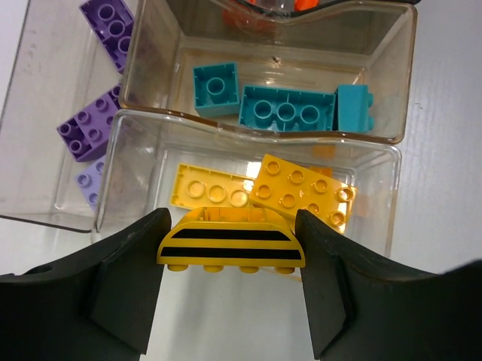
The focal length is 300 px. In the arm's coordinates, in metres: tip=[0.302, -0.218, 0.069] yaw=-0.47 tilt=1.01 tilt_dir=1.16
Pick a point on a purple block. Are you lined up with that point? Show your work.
Purple block: at (109, 18)
Where the gripper would land, going straight down: (231, 216)
Gap right in the picture ≈ -0.097 m
Gap up in the picture ≈ 0.149 m
Picture right, in the arm's axes = (cos(yaw), sin(yaw)) = (cos(-0.47), sin(-0.47)) = (0.892, -0.453)
Picture up, in the arm's axes = (-sin(yaw), cos(yaw)) = (0.453, 0.892)
Move = gap right × picture right + gap up × picture up = -0.097 × (0.892, -0.453) + 0.149 × (0.453, 0.892) = (-0.019, 0.177) m
New position = tip + move = (0.302, -0.218) + (-0.019, 0.177) = (0.283, -0.041) m
Length of the move = √((-0.019)² + 0.177²) = 0.178 m
Lined up (within 0.02 m)? 0.178 ≥ 0.02, so no
